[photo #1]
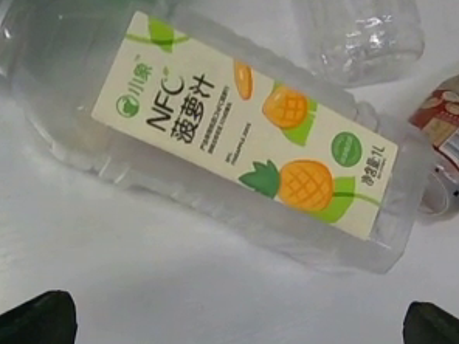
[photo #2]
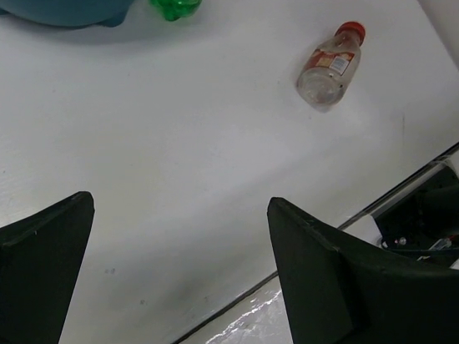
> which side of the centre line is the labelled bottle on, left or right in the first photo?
left
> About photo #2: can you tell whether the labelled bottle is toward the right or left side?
right
